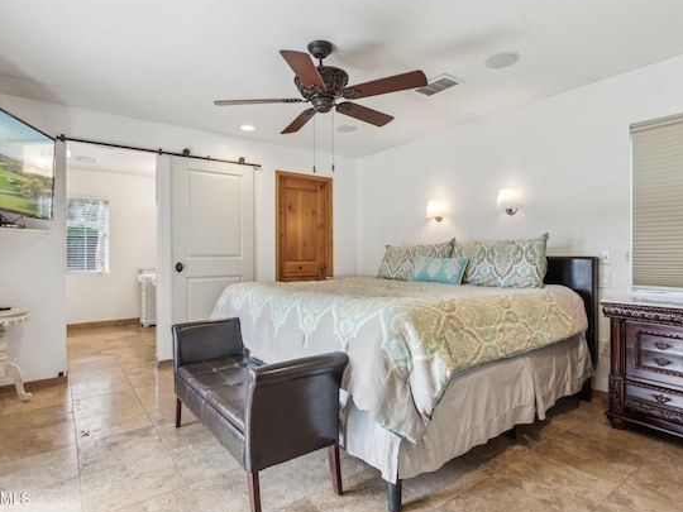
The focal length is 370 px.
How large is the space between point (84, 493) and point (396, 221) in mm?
3928

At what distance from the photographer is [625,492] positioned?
1.79 metres

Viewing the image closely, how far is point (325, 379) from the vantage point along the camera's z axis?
1.70 metres

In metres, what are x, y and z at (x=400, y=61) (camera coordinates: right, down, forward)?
(0.42, -1.38, 2.64)

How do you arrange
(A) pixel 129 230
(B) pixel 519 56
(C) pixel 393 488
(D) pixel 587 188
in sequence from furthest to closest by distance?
(A) pixel 129 230 > (D) pixel 587 188 > (B) pixel 519 56 > (C) pixel 393 488

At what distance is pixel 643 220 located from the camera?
2764mm

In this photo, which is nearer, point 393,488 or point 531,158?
point 393,488

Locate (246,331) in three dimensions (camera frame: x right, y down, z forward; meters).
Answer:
(-0.70, 0.56, 2.76)

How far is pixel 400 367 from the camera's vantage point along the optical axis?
164 cm

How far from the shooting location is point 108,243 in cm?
586

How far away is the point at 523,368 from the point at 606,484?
2.15ft

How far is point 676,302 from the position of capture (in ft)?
7.53

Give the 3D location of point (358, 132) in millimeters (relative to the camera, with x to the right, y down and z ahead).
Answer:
(194, -1403, 4223)

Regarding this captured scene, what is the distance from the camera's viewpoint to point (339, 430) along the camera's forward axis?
183 centimetres

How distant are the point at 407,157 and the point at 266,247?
2086 millimetres

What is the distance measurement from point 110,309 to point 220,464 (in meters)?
4.81

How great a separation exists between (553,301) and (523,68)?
1713 mm

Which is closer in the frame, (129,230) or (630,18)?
(630,18)

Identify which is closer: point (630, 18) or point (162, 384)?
point (630, 18)

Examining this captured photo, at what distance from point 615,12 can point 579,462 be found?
8.34ft

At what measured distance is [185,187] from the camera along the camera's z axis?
4022 mm

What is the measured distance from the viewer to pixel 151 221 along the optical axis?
6.23 m

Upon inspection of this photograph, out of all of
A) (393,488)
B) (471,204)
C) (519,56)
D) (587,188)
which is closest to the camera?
(393,488)
